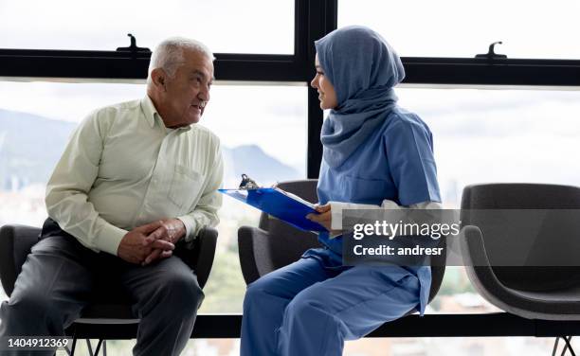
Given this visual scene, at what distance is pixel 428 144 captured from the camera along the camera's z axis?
7.13ft

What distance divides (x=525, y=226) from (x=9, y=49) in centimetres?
259

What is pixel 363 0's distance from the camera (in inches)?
132

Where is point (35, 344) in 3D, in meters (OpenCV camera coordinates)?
(-0.82, 0.54, 2.10)

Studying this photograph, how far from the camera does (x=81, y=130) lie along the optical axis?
8.38ft

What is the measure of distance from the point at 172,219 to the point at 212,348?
3.50ft

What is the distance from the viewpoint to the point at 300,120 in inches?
131

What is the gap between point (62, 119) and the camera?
130 inches

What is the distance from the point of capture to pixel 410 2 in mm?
3377

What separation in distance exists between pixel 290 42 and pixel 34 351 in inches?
76.1

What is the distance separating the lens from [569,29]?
340 centimetres

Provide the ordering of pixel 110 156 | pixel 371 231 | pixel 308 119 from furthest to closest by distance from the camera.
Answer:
pixel 308 119 → pixel 110 156 → pixel 371 231

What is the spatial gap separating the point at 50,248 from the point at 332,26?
172cm

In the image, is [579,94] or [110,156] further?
[579,94]

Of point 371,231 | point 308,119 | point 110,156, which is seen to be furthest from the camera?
point 308,119

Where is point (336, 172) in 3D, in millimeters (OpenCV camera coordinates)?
(168, -19, 2336)

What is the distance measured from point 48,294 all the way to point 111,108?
2.69 feet

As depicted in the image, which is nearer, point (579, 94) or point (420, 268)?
point (420, 268)

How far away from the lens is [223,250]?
10.8ft

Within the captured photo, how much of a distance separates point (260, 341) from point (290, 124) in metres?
1.43

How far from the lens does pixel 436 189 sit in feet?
6.95

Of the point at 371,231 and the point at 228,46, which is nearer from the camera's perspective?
the point at 371,231

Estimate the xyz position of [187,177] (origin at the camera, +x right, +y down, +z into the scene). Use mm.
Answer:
(-411, -2, 2609)
